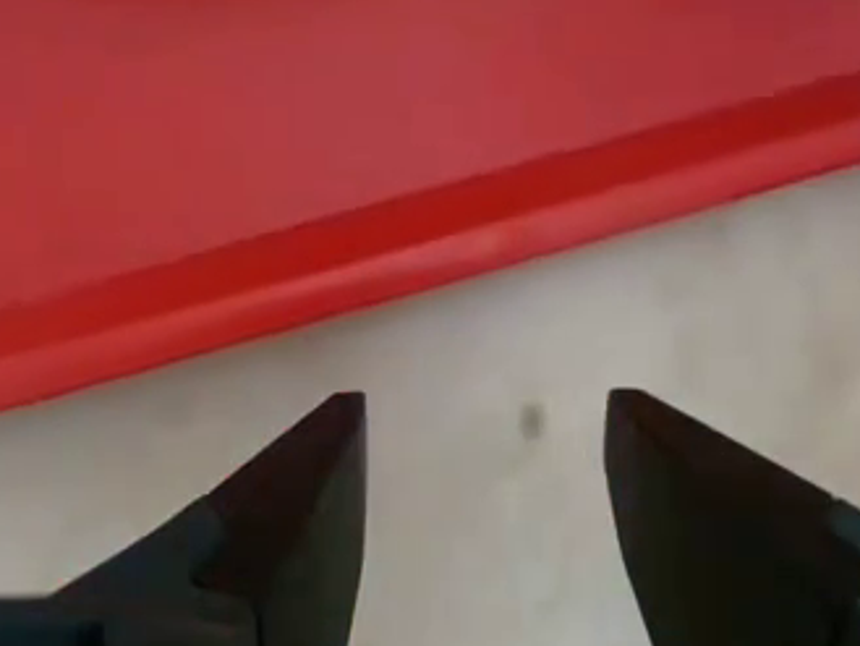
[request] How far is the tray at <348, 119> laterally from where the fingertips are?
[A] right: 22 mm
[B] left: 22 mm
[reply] B
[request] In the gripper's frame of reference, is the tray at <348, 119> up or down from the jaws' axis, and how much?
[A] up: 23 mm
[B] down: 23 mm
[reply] A
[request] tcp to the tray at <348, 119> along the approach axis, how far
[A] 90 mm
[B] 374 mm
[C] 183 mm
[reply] A
